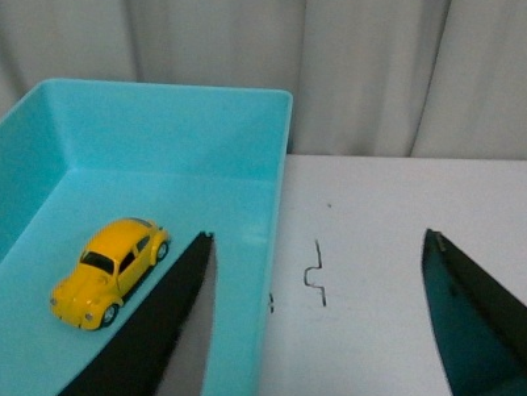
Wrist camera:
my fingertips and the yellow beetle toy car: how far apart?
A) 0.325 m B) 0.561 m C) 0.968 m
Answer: A
